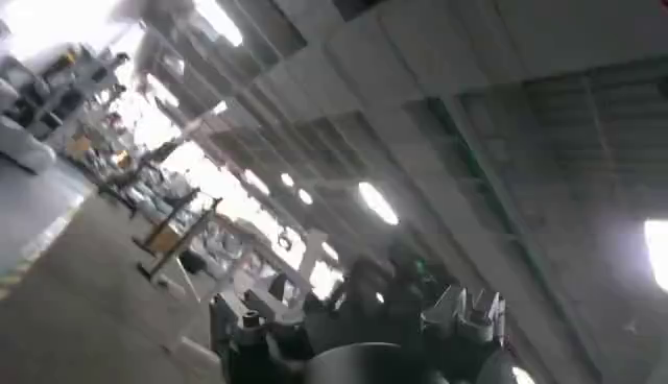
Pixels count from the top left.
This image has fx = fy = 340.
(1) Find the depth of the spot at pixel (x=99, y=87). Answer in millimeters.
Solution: Approximately 3945 millimeters.
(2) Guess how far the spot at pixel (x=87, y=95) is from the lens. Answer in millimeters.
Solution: The depth is 3932 millimeters.
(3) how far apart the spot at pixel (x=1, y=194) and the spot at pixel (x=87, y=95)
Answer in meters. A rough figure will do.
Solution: About 2.02 meters apart.
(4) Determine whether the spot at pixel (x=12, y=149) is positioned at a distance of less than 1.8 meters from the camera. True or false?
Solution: False
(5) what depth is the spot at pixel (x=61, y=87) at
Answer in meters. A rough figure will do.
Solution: 3.83 meters.
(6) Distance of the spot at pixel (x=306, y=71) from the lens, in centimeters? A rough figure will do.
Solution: I'd say 565 centimeters.
